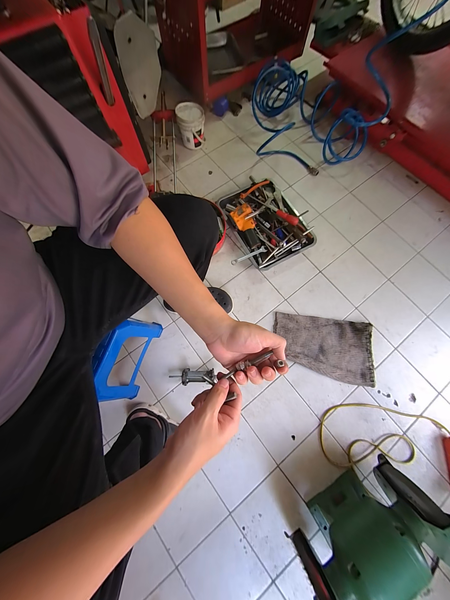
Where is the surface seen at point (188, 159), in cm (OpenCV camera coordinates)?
(-17.4, -66.9, 93.6)

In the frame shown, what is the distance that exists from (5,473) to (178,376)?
45.9 cm

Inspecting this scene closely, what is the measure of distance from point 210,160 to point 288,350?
923 mm

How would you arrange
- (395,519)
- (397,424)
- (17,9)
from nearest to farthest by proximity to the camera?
(17,9)
(395,519)
(397,424)

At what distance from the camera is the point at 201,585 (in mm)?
561

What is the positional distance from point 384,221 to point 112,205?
1.105 meters

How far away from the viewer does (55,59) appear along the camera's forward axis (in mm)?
432

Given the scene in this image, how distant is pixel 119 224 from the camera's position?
244mm

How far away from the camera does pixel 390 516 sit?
1.559ft

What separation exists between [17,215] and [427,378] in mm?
1139

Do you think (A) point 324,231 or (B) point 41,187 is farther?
(A) point 324,231

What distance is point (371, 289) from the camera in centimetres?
80.2

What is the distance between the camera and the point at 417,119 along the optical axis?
84.4 cm

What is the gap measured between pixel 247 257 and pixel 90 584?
0.760m

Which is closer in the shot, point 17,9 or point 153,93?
point 17,9

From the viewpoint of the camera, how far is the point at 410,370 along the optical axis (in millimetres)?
728

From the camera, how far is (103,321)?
387 millimetres

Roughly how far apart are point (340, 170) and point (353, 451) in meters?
1.165

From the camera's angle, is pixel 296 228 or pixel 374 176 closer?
pixel 296 228

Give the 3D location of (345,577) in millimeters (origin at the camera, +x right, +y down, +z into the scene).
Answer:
(271, 624, 443)

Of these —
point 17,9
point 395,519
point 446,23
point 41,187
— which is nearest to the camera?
point 41,187

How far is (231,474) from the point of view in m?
0.626

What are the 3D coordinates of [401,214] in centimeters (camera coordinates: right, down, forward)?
(81.2, -39.0, 90.4)
